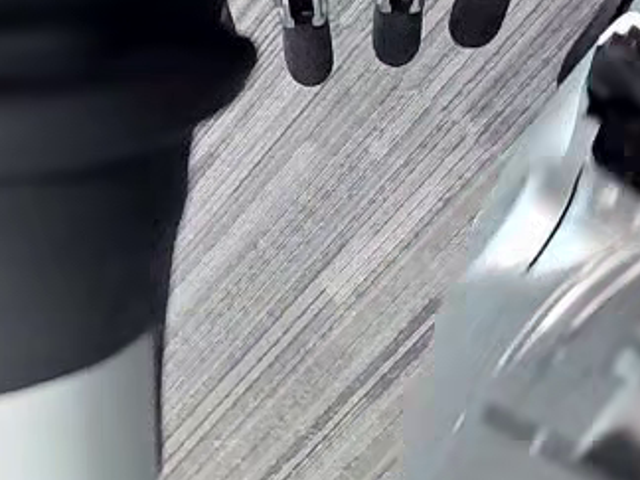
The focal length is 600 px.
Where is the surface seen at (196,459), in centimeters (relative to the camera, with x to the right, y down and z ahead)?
(-12.6, 22.0, 64.1)

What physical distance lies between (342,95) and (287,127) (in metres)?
0.063

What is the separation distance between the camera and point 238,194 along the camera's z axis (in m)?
0.598

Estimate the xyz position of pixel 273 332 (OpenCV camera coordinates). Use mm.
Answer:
(-46, 89, 601)

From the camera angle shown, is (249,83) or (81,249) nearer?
(81,249)

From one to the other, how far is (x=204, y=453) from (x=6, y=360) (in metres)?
0.606

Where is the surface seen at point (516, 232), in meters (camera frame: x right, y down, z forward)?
(0.090, -0.004, 0.276)

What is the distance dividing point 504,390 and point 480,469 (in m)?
0.022

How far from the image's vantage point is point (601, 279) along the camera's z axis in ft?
0.653

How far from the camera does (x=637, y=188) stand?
275 millimetres

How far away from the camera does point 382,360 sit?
0.572 meters

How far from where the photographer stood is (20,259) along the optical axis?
0.214ft

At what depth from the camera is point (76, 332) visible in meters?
0.073

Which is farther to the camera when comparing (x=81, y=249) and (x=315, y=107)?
(x=315, y=107)

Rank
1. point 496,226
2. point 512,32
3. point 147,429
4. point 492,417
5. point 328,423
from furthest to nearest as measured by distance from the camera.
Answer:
point 328,423 → point 512,32 → point 496,226 → point 492,417 → point 147,429

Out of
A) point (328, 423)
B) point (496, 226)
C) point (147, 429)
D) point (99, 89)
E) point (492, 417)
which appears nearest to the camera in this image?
point (99, 89)

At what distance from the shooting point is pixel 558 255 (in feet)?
0.855

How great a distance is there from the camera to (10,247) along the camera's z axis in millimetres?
64

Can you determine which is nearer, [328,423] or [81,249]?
[81,249]

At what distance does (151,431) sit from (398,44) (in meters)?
0.143

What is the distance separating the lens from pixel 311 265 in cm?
58.3

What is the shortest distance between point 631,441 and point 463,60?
0.479 m

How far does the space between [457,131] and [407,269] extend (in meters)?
0.133
